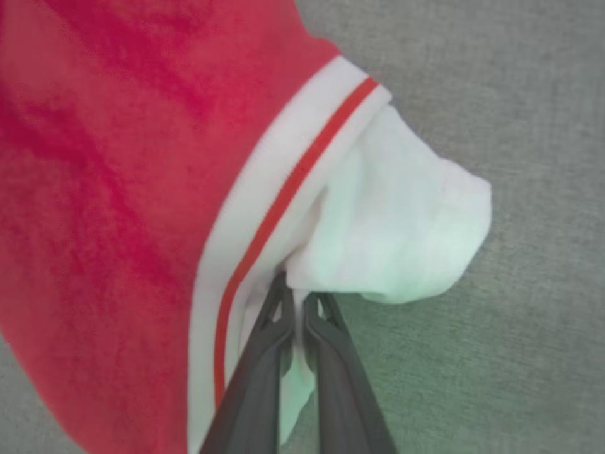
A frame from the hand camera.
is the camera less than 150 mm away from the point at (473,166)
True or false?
True
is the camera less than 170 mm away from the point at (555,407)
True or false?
True
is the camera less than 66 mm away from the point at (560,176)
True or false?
False
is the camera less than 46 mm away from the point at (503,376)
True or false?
False
